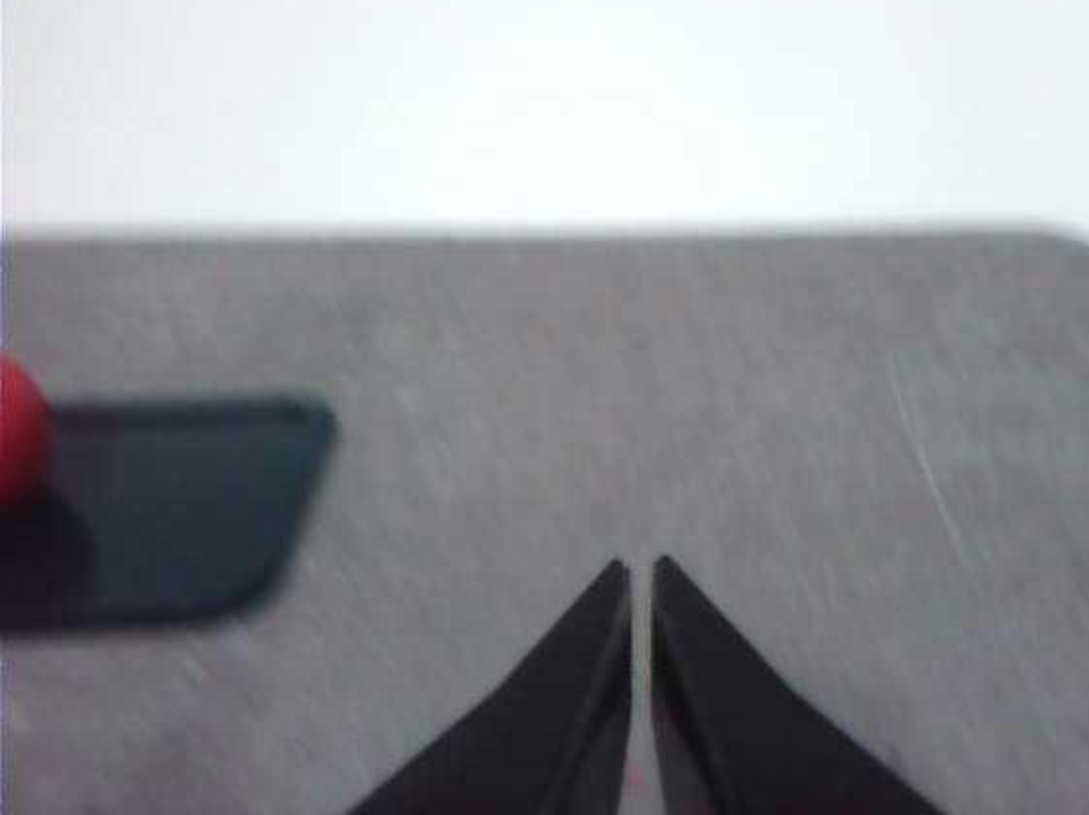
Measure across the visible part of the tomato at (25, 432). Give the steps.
Physical span ≈ 5.3 cm
Endpoints: (25, 369), (25, 495)
Span in pixels = 495 − 369 = 126 px
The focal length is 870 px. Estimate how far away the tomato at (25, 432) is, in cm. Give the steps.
Distance = focal length × physical span ÷ span in pixels = 870 × 5.3 ÷ 126 = 36.6 cm
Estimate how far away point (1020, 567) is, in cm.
38.4
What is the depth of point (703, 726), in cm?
8.0
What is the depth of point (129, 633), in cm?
33.0
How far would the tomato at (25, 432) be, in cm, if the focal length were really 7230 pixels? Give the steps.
Distance = focal length × physical span ÷ span in pixels = 7230 × 5.3 ÷ 126 = 304.1 cm
